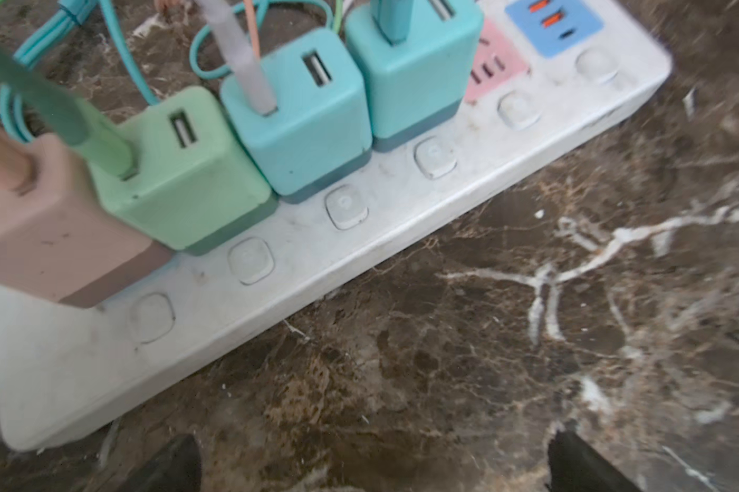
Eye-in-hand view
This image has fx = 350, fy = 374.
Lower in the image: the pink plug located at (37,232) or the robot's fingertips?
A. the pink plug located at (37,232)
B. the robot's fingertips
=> B.
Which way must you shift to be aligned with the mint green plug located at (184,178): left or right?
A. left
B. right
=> A.
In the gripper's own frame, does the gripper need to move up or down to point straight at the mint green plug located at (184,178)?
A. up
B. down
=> A.
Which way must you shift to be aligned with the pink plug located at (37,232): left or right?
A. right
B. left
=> B.
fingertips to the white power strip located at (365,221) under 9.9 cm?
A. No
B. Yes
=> B.
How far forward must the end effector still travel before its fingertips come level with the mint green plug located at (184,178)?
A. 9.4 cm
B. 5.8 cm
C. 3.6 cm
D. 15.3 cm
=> C.
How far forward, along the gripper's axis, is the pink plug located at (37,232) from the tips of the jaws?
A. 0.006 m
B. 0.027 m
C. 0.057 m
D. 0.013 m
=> B.
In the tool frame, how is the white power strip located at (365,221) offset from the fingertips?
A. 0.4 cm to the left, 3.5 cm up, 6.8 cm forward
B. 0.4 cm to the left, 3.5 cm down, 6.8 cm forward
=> A.
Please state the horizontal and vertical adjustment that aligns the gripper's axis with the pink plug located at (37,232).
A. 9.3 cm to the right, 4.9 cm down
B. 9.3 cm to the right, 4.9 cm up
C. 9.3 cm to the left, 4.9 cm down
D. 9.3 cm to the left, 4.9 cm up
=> D.
